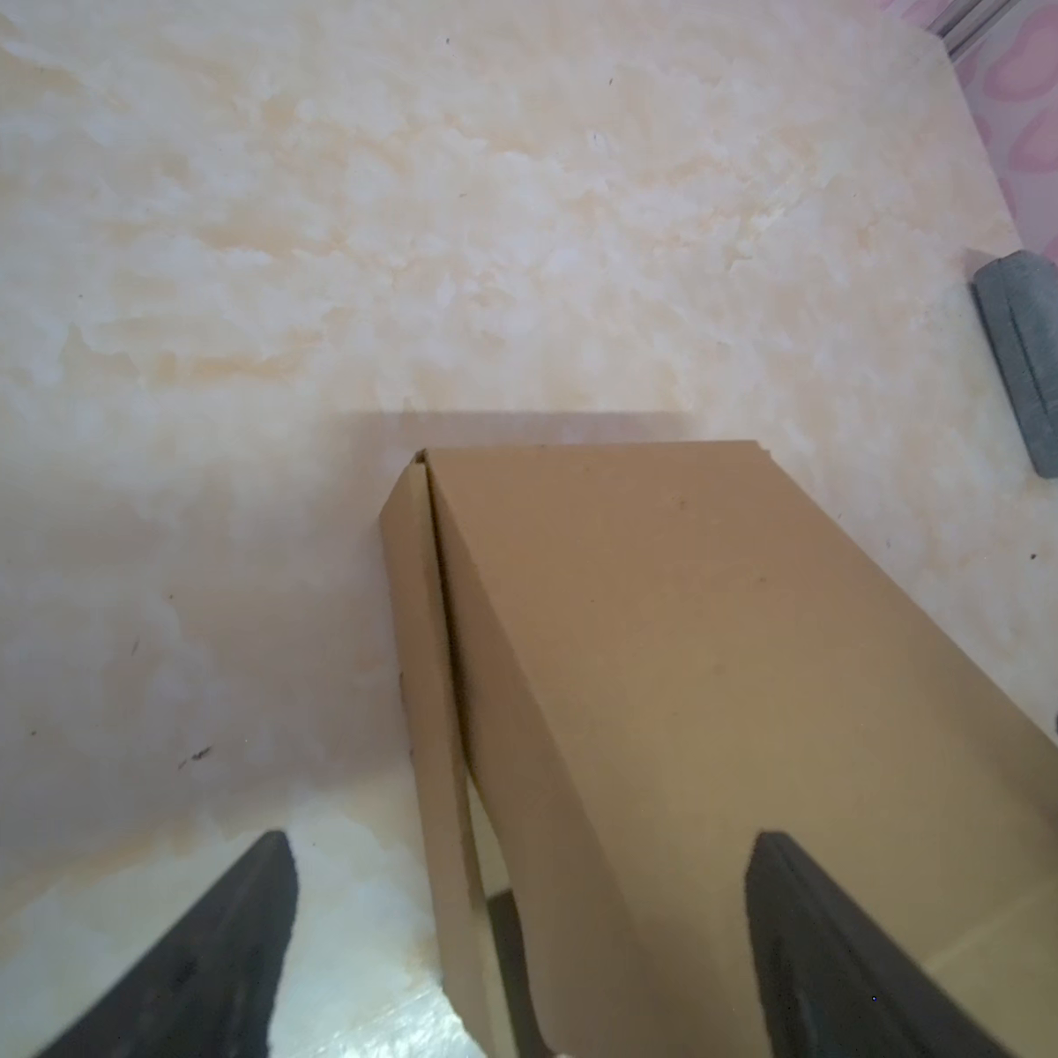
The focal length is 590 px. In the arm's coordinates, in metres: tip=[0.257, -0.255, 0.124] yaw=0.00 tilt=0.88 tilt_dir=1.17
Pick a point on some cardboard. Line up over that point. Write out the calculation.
Cardboard: at (703, 681)
Going straight down, the gripper lands at: (361, 806)
Error right in the picture ≈ 0.063 m
Error up in the picture ≈ 0.031 m
Picture right, in the arm's axes = (cos(yaw), sin(yaw)) = (cos(0.00), sin(0.00)) = (1.000, 0.000)
Picture up, in the arm's axes = (-sin(yaw), cos(yaw)) = (0.000, 1.000)
Move = error right * picture right + error up * picture up = 0.063 * (1.000, 0.000) + 0.031 * (0.000, 1.000) = (0.063, 0.031) m
New position = tip + move = (0.257, -0.255) + (0.063, 0.031) = (0.320, -0.224) m
Distance to move = sqrt(0.063^2 + 0.031^2) = 0.070 m
Lined up before the move (within 0.02 m)? 0.070 >= 0.02, so no
